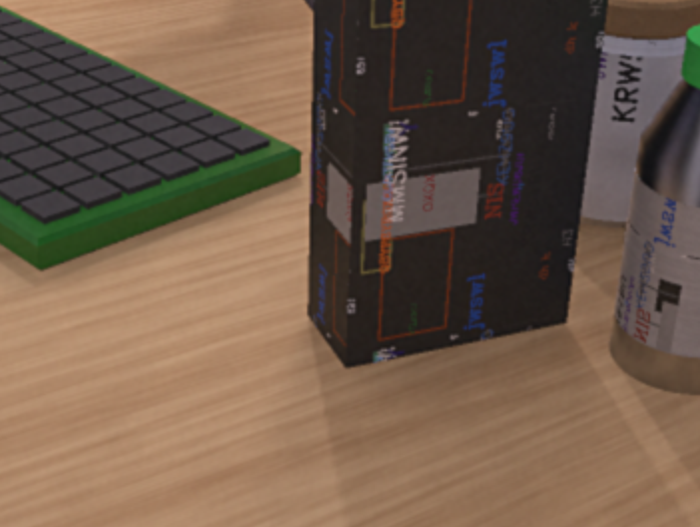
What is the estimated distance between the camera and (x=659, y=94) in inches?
20.65

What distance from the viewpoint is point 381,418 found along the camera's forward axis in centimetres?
43.8

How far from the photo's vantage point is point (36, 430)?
0.427 meters

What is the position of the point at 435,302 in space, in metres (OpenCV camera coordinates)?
(0.029, 0.013, 0.462)

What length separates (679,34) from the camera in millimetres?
518

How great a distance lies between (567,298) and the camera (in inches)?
19.09

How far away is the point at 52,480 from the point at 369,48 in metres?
0.158

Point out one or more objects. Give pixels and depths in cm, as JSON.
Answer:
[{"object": "box", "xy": [453, 74], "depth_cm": 42.2}, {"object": "keyboard", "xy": [16, 118], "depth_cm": 59.2}]

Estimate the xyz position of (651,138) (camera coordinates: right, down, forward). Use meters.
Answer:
(0.096, -0.040, 0.430)

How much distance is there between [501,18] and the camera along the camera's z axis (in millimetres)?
419

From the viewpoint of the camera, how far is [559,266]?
476 millimetres

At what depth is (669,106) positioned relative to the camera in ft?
1.402
